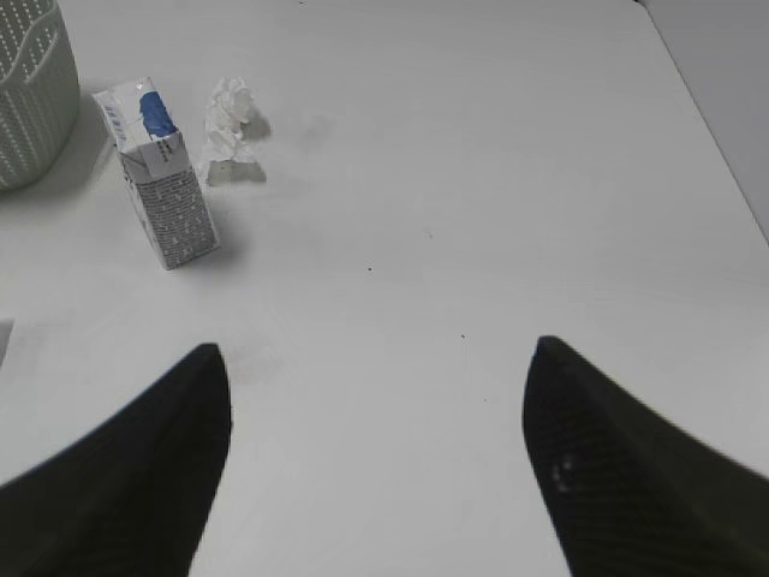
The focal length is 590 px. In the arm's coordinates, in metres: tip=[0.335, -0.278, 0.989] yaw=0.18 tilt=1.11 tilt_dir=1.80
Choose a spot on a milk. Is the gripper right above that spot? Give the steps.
Milk: pixel (160, 177)
Where the gripper would land: below the image
Gap right in the image ≈ -0.135 m
Gap up in the image ≈ 0.202 m
Image right, in the arm's axes = (cos(yaw), sin(yaw)) = (cos(0.18), sin(0.18)) = (0.984, 0.179)
Image up, in the arm's axes = (-sin(yaw), cos(yaw)) = (-0.179, 0.984)
Move = gap right × image right + gap up × image up = -0.135 × (0.984, 0.179) + 0.202 × (-0.179, 0.984) = (-0.169, 0.175) m
New position = tip + move = (0.335, -0.278) + (-0.169, 0.175) = (0.166, -0.103) m
Distance to move = √((-0.169)² + 0.175²) = 0.243 m
Lined up (within 0.02 m)? 0.243 ≥ 0.02, so no
